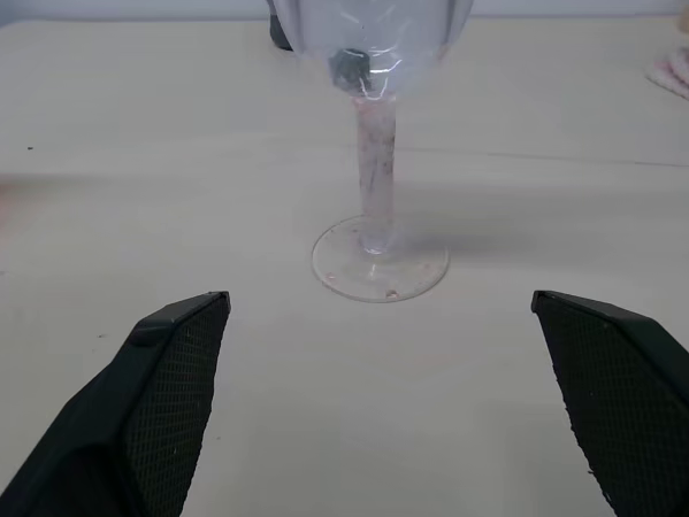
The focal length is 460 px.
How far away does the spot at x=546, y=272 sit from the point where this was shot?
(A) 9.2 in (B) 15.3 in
A
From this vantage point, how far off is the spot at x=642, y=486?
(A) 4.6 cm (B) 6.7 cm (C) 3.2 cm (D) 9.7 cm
B
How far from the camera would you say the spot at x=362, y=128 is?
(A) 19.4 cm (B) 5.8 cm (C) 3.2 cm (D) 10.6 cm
A
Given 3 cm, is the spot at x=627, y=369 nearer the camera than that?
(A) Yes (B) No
B
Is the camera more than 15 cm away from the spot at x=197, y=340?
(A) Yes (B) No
B
